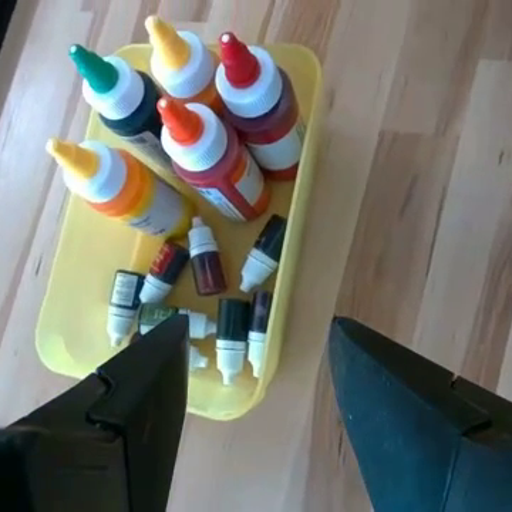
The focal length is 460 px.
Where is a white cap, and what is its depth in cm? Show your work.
Location: (115, 104)
Edges: (94, 108), (132, 70)
Span in the image = sqrt((132 - 94)^2 + (108 - 70)^2) = 54 px
Actual span ≈ 2.6 cm
Distance from the camera = focal length * actual span / span in the image = 460 * 2.6 / 54 = 22.1 cm
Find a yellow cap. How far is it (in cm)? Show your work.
Location: (77, 158)
Edges: (47, 145), (97, 170)
Span in the image = sqrt((97 - 47)^2 + (170 - 145)^2) = 56 px
Actual span ≈ 2.5 cm
Distance from the camera = focal length * actual span / span in the image = 460 * 2.5 / 56 = 20.5 cm
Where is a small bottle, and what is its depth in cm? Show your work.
Location: (260, 263)
Edges: (247, 291), (284, 217)
Span in the image = sqrt((284 - 247)^2 + (291 - 217)^2) = 83 px
Actual span ≈ 4.9 cm
Distance from the camera = focal length * actual span / span in the image = 460 * 4.9 / 83 = 27.2 cm
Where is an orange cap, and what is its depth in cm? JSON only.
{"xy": [182, 121], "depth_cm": 19.0}
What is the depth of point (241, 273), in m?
0.286
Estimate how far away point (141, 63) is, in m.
0.267
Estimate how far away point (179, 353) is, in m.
0.086
